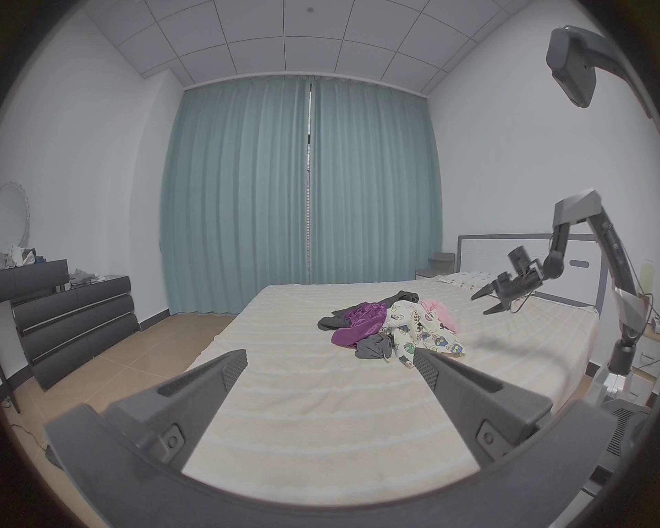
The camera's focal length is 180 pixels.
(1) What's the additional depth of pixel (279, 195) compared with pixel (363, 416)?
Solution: Around 4.5 ft
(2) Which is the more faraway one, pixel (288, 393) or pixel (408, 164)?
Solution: Pixel (408, 164)
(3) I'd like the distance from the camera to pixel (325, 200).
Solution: Around 5.7 ft
